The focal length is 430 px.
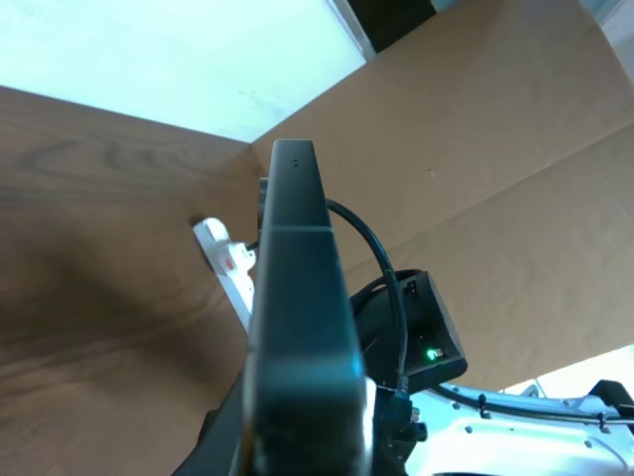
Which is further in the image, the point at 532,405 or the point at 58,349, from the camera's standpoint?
the point at 58,349

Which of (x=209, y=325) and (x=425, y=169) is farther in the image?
(x=425, y=169)

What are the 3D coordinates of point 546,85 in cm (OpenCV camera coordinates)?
(46.8, -31.2, 88.8)

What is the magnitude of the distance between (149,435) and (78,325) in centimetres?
13.7

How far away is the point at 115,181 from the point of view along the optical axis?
0.593 m

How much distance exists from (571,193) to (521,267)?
18.1 cm

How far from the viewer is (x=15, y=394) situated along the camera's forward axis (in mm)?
348

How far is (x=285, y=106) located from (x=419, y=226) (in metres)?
0.425

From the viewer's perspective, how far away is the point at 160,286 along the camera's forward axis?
0.569m

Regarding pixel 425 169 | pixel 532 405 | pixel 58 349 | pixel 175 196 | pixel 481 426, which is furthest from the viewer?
pixel 425 169

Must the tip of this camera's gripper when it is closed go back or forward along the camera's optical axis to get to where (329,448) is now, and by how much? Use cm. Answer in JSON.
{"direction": "back", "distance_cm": 4.8}

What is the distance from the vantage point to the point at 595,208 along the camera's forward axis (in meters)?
0.880

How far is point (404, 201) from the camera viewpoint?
3.325ft

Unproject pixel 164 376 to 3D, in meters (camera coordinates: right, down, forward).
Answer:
(-0.181, 0.164, 0.501)

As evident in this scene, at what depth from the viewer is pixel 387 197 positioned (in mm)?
1028

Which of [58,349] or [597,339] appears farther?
[597,339]

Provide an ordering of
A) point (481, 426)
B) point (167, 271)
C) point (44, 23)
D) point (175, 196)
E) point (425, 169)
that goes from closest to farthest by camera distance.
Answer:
point (481, 426) → point (44, 23) → point (167, 271) → point (175, 196) → point (425, 169)

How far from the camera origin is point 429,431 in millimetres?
297

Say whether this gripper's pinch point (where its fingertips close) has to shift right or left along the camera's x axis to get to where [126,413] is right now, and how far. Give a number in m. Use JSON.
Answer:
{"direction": "left", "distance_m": 0.192}

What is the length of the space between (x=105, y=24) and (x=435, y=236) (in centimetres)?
76.4

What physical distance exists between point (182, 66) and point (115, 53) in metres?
0.125

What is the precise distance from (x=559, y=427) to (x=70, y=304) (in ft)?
1.498

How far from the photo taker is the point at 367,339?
0.849 ft

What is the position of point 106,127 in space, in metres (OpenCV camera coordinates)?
(-0.316, -0.165, 0.630)

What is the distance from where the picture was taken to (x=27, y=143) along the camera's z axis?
486 mm

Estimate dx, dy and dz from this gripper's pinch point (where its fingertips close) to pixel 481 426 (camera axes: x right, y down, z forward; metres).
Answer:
(0.122, 0.101, 0.215)

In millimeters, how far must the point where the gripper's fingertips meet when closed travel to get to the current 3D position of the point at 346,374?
49
